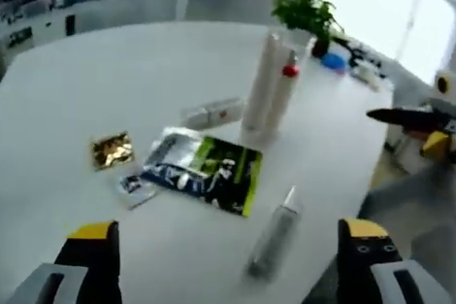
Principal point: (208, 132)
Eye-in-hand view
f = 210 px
What is the position of the plant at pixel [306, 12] in centimetres, measured from the camera along the axes x right, y down, z forward?
Answer:
(43.3, -63.1, 86.0)
